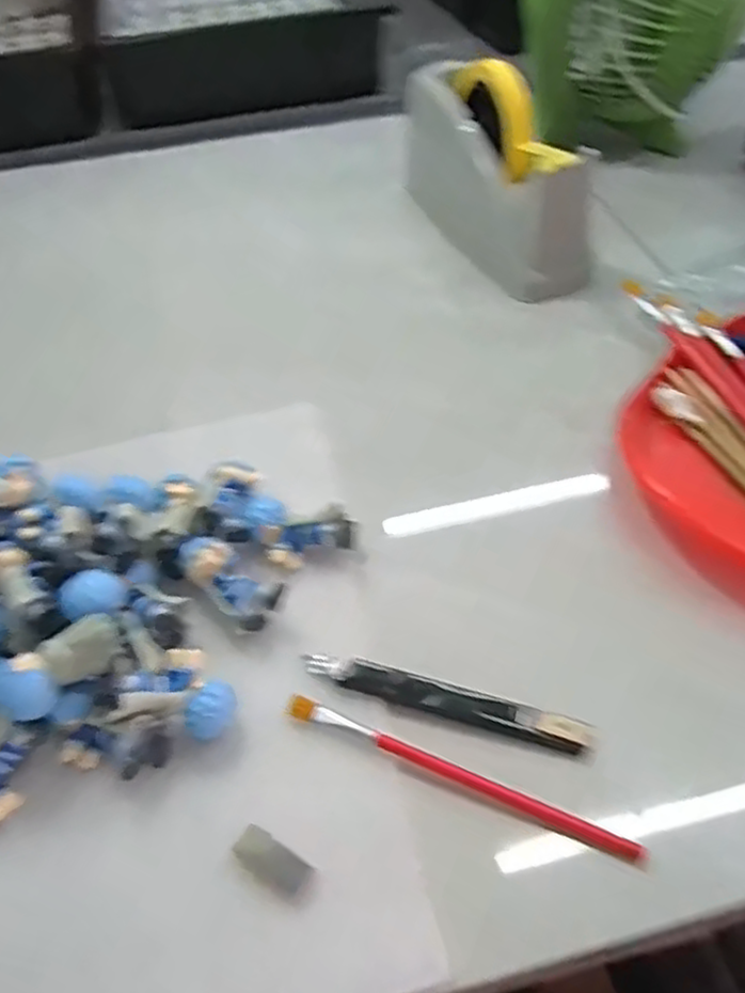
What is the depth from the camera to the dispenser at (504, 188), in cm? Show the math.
Edges: (409, 75), (588, 284)
True size across the view: about 21.9 cm
Size in pixels = sqrt((588 - 409)^2 + (284 - 75)^2) = 275 px
Focal length: about 760 px
Depth = focal length * true size / size in pixels = 760 * 21.9 / 275 = 60.5 cm
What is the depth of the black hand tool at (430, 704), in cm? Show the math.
Edges: (303, 661), (593, 742)
True size across the view: about 14.4 cm
Size in pixels = sqrt((593 - 303)^2 + (742 - 661)^2) = 301 px
Depth = focal length * true size / size in pixels = 760 * 14.4 / 301 = 36.4 cm
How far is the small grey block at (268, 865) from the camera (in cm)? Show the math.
Edges: (238, 837), (304, 888)
True size across the view: about 3.5 cm
Size in pixels = sqrt((304 - 238)^2 + (888 - 837)^2) = 83 px
Depth = focal length * true size / size in pixels = 760 * 3.5 / 83 = 32.0 cm
